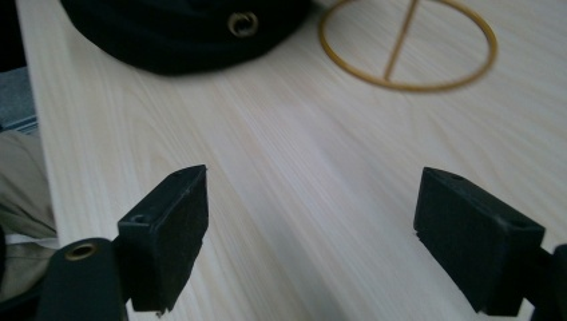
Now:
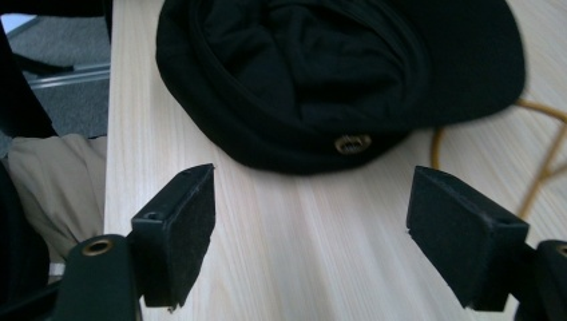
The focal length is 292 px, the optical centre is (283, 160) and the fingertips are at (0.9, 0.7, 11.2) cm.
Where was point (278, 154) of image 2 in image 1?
[187, 51]
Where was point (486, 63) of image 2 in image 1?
out of view
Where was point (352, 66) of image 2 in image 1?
out of view
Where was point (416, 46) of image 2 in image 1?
out of view
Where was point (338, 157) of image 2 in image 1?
[238, 41]
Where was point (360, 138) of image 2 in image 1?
[247, 16]
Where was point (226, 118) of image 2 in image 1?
[134, 32]
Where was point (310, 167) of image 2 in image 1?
[218, 58]
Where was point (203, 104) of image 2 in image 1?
[112, 27]
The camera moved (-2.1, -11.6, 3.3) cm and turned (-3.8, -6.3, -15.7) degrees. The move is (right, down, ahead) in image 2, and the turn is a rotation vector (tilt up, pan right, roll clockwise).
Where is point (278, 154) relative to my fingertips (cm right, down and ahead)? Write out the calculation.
Match in image 1: (187, 51)
Lens distortion: small
With the camera's turn undone = (187, 51) rotated by (3.8, 6.3, 15.7) degrees = (254, 14)
Shift in y = 14 - 154 = -140 px
Pixels from centre = 14 - 160 = -146 px
Depth = (focal length * move down - pixels from centre * move ahead) / shift = (292 * (-11.6) - (-146) * 3.3) / (-140) = (-3387.2 - (-481.8)) / (-140) = -2905.4 / (-140) = 20.8 cm
Right of the camera = (x - centre x) * depth / focal length = (278 - 283) * 20.8 / 292 = -0.4 cm
Down from the camera = (y - centre y) * depth / focal length = (154 - 160) * 20.8 / 292 = -0.4 cm
From the fingertips = (right, down, depth) - fingertips = (-0.4, -0.4, 20.8) - (0.9, 0.7, 11.2) = (-1.3, -1.1, 9.6) cm
Is that point where the fingertips would close? no
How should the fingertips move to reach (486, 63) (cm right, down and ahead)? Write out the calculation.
Match in image 1: out of view, so can't triangulate
Estimated depth: about 19.9 cm
Right of the camera: about 14.0 cm
Down from the camera: about -6.7 cm
From the fingertips = (right, down, depth) - fingertips = (14.0, -6.7, 19.9) - (0.9, 0.7, 11.2) = (13.1, -7.4, 8.7) cm
Is that point where the fingertips would close? no
